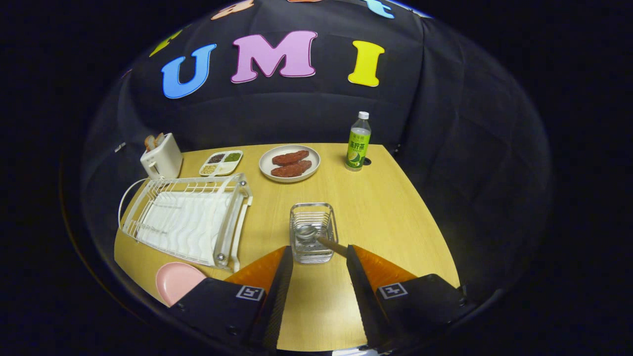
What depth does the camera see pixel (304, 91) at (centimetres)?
57.0 centimetres
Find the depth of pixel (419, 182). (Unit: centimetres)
80.8 centimetres
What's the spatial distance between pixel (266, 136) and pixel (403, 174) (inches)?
24.0 inches
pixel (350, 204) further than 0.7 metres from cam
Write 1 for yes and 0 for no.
0
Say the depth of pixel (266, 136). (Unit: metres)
0.693 metres
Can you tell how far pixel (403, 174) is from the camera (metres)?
0.524 metres
